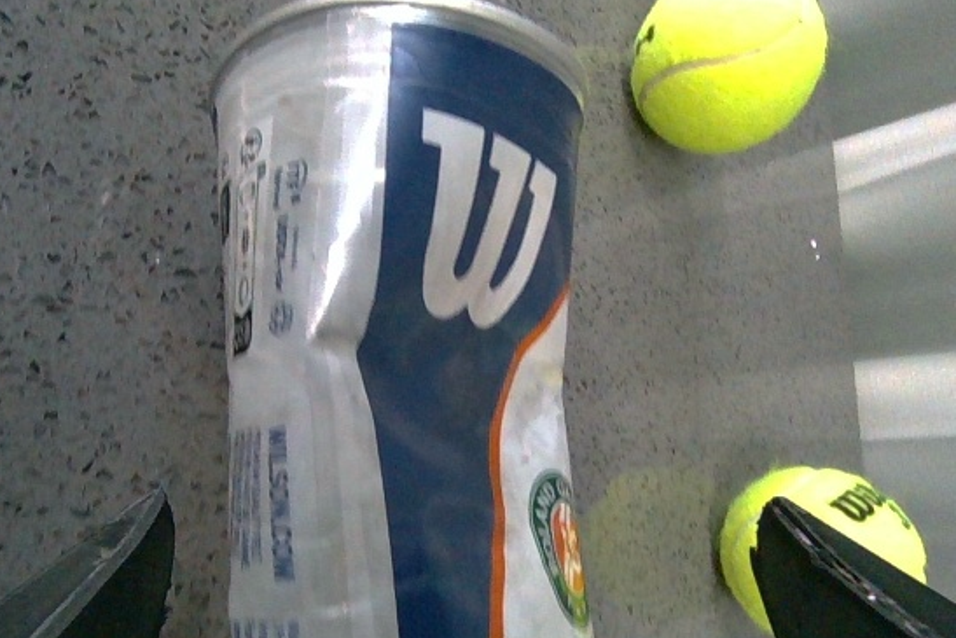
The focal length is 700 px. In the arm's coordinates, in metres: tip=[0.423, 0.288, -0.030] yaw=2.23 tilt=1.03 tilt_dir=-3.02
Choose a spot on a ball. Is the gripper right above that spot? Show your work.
Ball: pixel (733, 42)
Spot straight below the gripper: (452, 514)
Error right in the picture ≈ 0.122 m
Error up in the picture ≈ 0.152 m
Picture right, in the arm's axes = (cos(yaw), sin(yaw)) = (cos(2.23), sin(2.23)) = (-0.612, 0.790)
Picture up, in the arm's axes = (-sin(yaw), cos(yaw)) = (-0.790, -0.612)
Move = error right * picture right + error up * picture up = 0.122 * (-0.612, 0.790) + 0.152 * (-0.790, -0.612) = (-0.195, 0.003) m
Target = tip + move = (0.423, 0.288) + (-0.195, 0.003) = (0.228, 0.291) m
Length of the move = sqrt((-0.195)^2 + 0.003^2) = 0.195 m
Lined up (within 0.02 m)? 0.195 >= 0.02, so no
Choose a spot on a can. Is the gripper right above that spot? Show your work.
Can: pixel (399, 126)
Spot straight below the gripper: (452, 514)
Error right in the picture ≈ -0.019 m
Error up in the picture ≈ 0.050 m
Picture right, in the arm's axes = (cos(yaw), sin(yaw)) = (cos(2.23), sin(2.23)) = (-0.612, 0.790)
Picture up, in the arm's axes = (-sin(yaw), cos(yaw)) = (-0.790, -0.612)
Move = error right * picture right + error up * picture up = -0.019 * (-0.612, 0.790) + 0.050 * (-0.790, -0.612) = (-0.028, -0.046) m
Target = tip + move = (0.423, 0.288) + (-0.028, -0.046) = (0.395, 0.242) m
Length of the move = sqrt((-0.028)^2 + (-0.046)^2) = 0.054 m
Lined up (within 0.02 m)? 0.054 >= 0.02, so no
